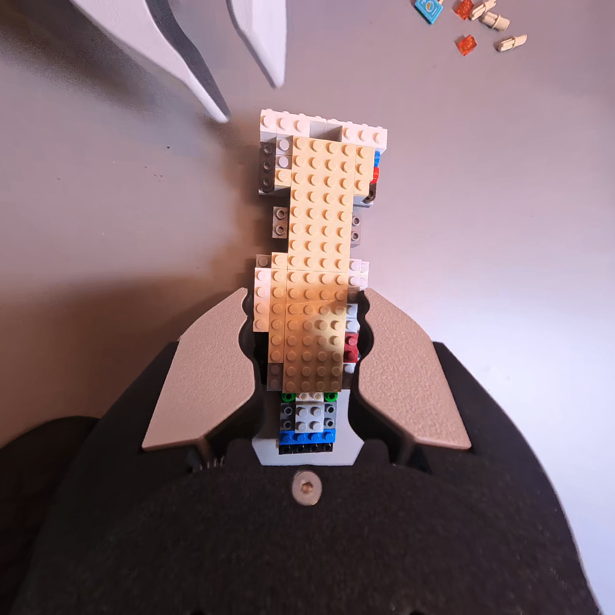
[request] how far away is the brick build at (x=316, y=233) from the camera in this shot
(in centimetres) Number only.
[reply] 13.1
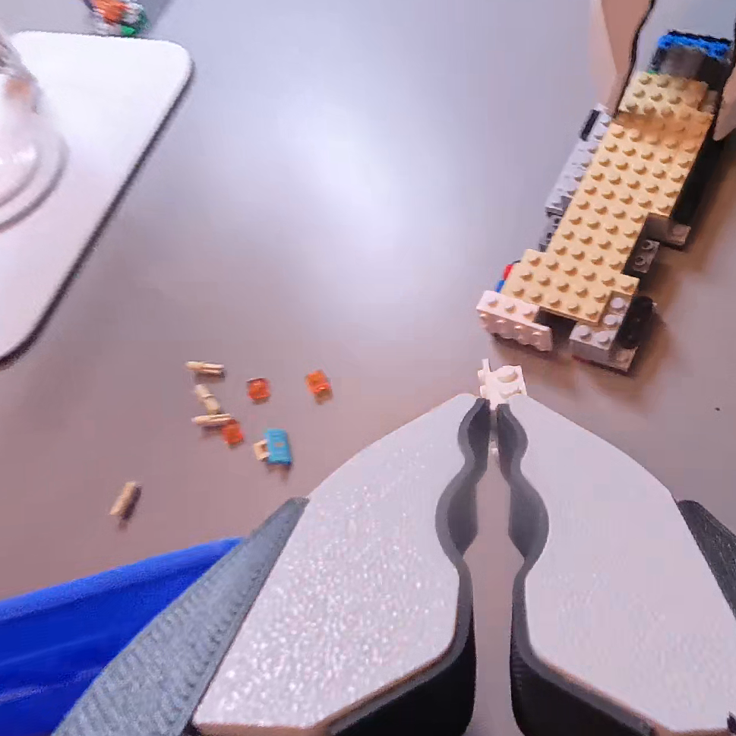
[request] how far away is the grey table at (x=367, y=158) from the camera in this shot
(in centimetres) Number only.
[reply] 34.0
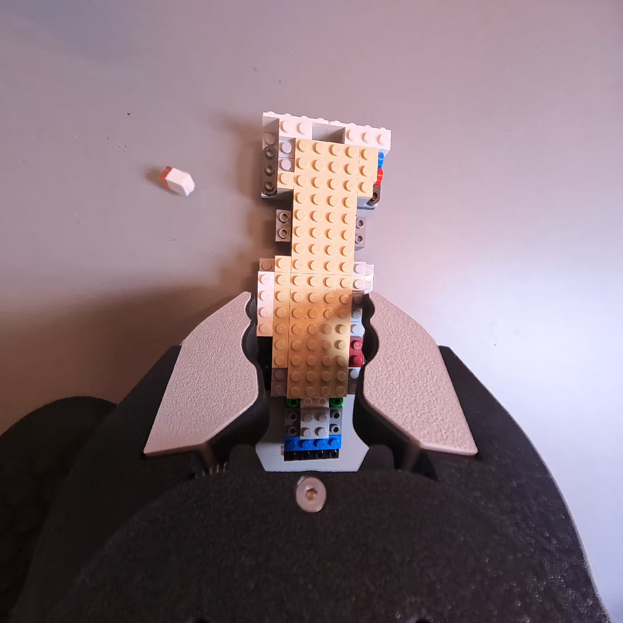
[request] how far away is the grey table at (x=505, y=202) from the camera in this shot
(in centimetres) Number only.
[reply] 15.7
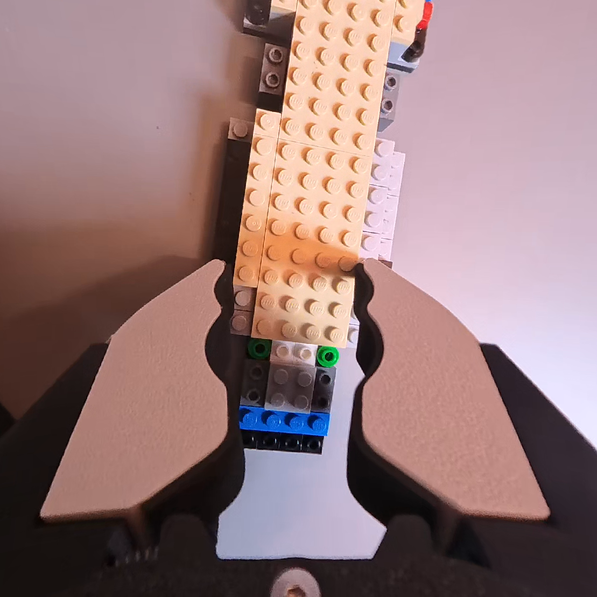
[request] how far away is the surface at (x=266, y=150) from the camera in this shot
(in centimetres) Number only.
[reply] 13.7
